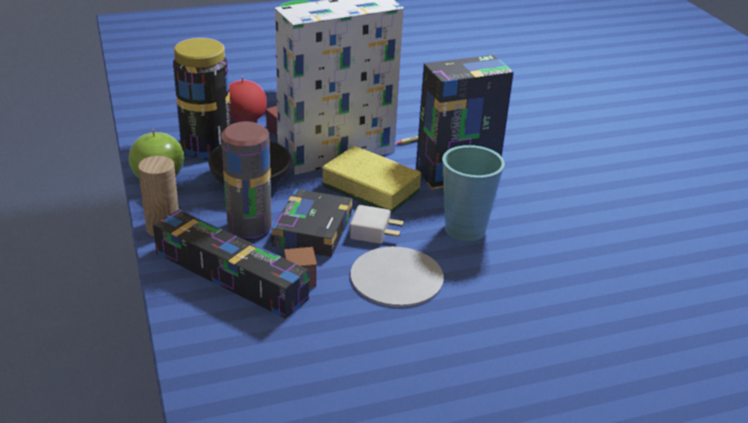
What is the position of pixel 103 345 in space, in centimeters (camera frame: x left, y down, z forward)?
(58.9, 29.3, 189.7)

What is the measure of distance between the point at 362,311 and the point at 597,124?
568 millimetres

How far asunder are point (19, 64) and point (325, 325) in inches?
99.55

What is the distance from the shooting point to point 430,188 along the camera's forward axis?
1.142 m

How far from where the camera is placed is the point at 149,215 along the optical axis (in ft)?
3.327

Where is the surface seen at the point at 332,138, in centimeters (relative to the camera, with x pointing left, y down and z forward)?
(5.5, -9.6, 115.4)

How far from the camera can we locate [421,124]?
1137 millimetres

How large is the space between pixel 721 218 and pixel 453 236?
13.92 inches

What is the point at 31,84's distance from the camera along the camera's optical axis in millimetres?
2930

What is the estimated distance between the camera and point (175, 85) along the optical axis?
1131 millimetres

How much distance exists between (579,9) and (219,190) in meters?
0.926

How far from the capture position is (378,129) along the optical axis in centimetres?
118.3

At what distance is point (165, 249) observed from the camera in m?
0.986

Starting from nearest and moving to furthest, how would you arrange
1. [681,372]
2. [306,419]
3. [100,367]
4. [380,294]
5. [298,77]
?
1. [306,419]
2. [681,372]
3. [380,294]
4. [298,77]
5. [100,367]

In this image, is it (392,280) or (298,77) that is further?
(298,77)

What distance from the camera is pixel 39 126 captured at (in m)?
2.692

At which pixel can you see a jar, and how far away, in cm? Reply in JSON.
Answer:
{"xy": [201, 95], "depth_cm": 112.1}

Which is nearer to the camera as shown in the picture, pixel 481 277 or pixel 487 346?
pixel 487 346
